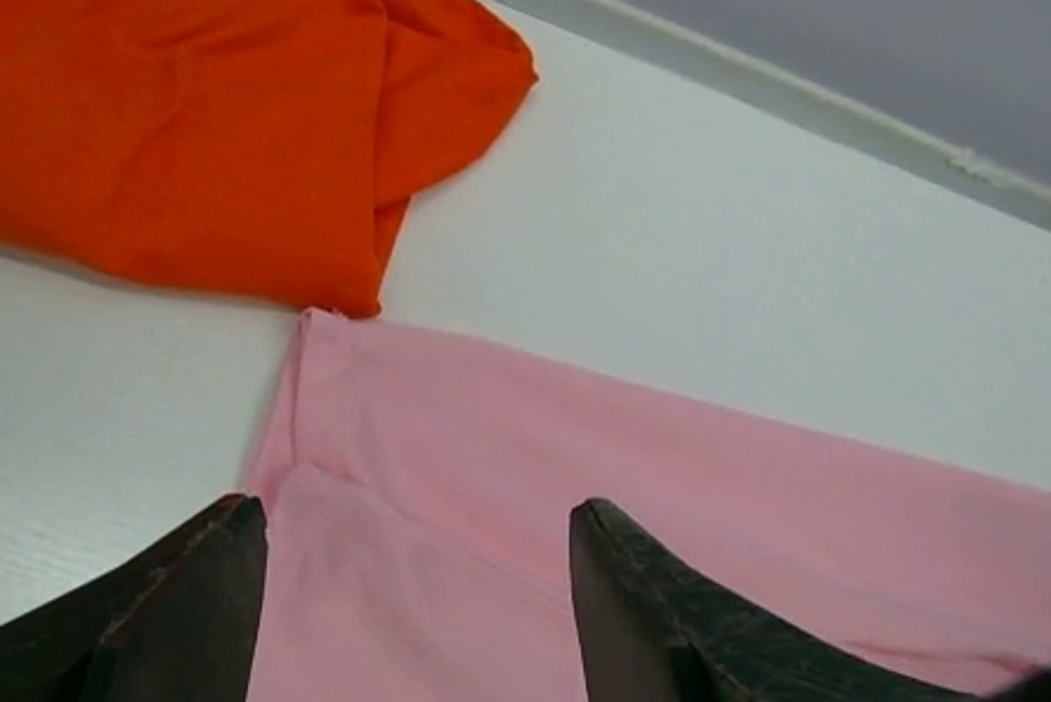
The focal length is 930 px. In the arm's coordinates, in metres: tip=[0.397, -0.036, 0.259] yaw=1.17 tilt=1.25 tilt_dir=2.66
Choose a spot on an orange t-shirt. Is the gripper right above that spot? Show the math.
Orange t-shirt: pixel (131, 79)
Going straight down, the gripper lands at: (288, 656)
Error right in the image ~ -0.085 m
Error up in the image ~ 0.239 m
Image right, in the arm's axes = (cos(yaw), sin(yaw)) = (cos(1.17), sin(1.17)) = (0.390, 0.921)
Image up, in the arm's axes = (-sin(yaw), cos(yaw)) = (-0.921, 0.390)
Move = error right * image right + error up * image up = -0.085 * (0.390, 0.921) + 0.239 * (-0.921, 0.390) = (-0.253, 0.015) m
New position = tip + move = (0.397, -0.036) + (-0.253, 0.015) = (0.144, -0.021) m
Distance to move = sqrt((-0.253)**2 + 0.015**2) = 0.253 m
Lined up (within 0.02 m)? 0.253 >= 0.02, so no
